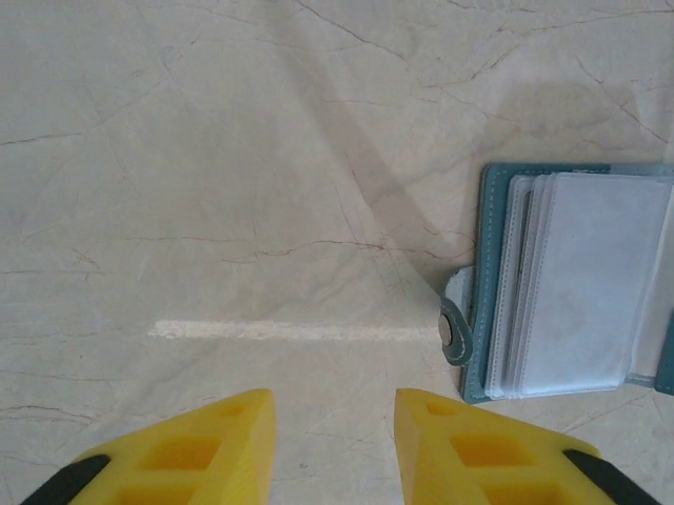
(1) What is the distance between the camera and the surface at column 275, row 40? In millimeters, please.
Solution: 131
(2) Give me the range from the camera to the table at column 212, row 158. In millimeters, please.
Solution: 136
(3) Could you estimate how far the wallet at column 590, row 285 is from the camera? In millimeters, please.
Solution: 170
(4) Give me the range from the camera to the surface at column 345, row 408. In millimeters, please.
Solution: 171
